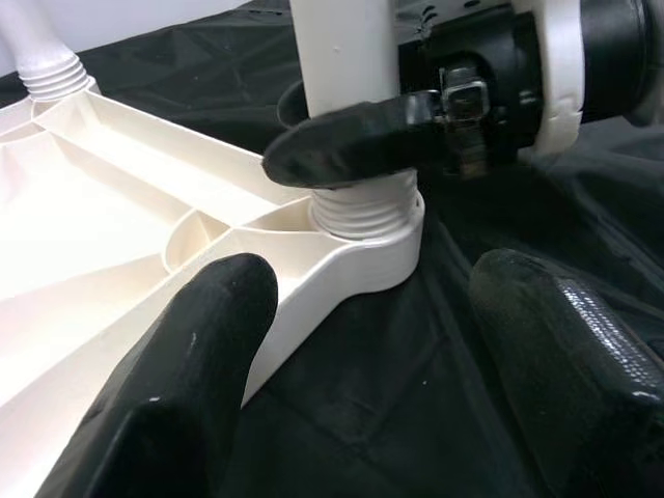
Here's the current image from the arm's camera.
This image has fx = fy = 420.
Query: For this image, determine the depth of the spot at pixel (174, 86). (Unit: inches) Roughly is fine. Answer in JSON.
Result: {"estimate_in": 15}
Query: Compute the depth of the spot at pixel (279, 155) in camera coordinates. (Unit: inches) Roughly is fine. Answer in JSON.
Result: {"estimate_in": 6}
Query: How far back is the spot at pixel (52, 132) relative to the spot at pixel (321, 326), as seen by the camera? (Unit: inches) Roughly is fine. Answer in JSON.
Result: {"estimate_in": 5}
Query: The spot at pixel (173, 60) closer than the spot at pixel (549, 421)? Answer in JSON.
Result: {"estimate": false}
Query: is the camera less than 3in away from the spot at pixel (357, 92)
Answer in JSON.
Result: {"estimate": false}
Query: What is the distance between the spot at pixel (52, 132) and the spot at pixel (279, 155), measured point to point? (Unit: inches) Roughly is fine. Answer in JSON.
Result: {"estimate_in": 9}
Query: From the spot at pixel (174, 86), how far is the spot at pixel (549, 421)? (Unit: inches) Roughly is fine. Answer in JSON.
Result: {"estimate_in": 16}
